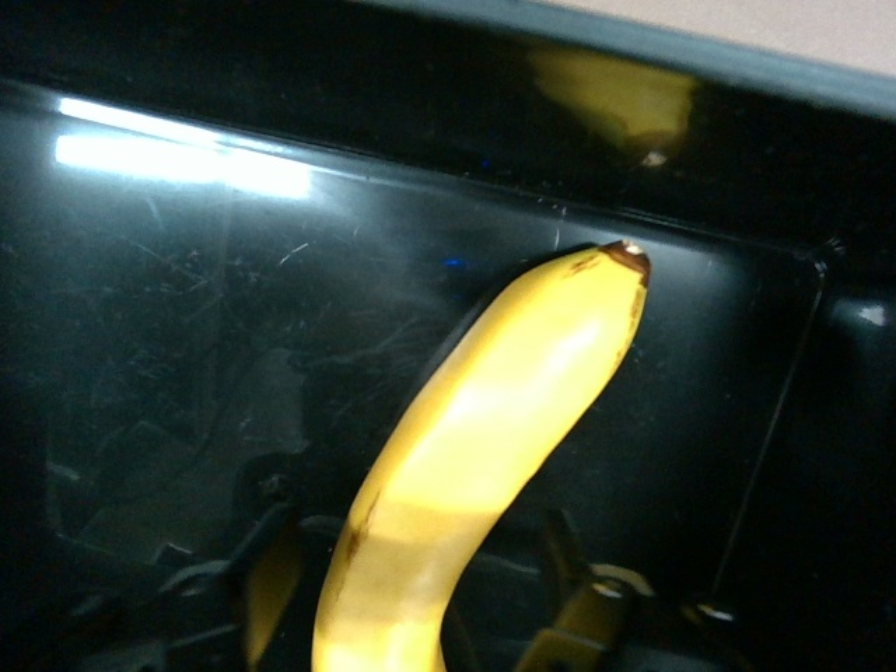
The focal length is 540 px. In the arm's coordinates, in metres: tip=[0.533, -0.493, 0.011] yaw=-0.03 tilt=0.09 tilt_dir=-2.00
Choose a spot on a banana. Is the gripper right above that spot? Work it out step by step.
Banana: at (504, 422)
Spot straight below the gripper: (418, 547)
Error right in the image ≈ 0.025 m
Error up in the image ≈ 0.048 m
Image right, in the arm's axes = (cos(yaw), sin(yaw)) = (cos(-0.03), sin(-0.03)) = (1.000, -0.030)
Image up, in the arm's axes = (-sin(yaw), cos(yaw)) = (0.030, 1.000)
Move = error right × image right + error up × image up = 0.025 × (1.000, -0.030) + 0.048 × (0.030, 1.000) = (0.026, 0.047) m
Goal = tip + move = (0.533, -0.493) + (0.026, 0.047) = (0.559, -0.446) m
Distance to move = √(0.026² + 0.047²) = 0.054 m
Lined up (within 0.02 m)? 0.054 ≥ 0.02, so no
